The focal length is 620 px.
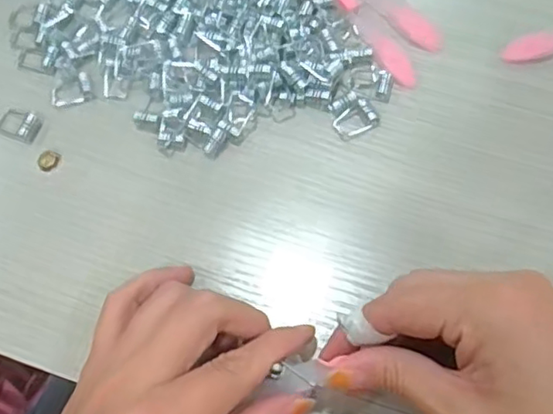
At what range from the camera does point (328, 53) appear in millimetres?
332

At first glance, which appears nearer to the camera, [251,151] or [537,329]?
[537,329]

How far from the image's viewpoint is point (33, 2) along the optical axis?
1.189ft

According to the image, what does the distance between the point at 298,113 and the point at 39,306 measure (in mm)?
158

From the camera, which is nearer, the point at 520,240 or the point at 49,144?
the point at 520,240

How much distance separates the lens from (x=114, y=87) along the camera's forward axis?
0.340m

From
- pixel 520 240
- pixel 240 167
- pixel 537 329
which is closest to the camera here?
pixel 537 329

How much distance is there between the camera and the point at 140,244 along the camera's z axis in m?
0.305

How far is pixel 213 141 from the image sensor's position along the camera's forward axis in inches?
12.54

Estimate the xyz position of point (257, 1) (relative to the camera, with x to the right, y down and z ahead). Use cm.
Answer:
(-1.0, -11.6, 34.5)

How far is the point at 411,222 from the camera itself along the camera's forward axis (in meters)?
0.298

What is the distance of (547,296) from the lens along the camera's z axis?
0.215 meters

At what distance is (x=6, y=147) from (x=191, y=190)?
10.0cm

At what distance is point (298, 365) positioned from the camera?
0.257 m

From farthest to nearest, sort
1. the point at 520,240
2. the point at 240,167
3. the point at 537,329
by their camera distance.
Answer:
1. the point at 240,167
2. the point at 520,240
3. the point at 537,329

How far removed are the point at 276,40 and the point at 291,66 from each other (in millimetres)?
20

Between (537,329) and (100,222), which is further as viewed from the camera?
(100,222)

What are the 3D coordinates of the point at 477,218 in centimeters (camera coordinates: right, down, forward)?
(9.9, 0.5, 29.9)

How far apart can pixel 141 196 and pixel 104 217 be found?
0.021 meters

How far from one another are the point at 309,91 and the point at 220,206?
0.252ft

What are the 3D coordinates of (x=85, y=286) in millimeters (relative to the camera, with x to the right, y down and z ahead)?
(-89, 37, 297)

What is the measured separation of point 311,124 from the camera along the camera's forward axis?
12.80 inches

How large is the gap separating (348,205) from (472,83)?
0.100 m
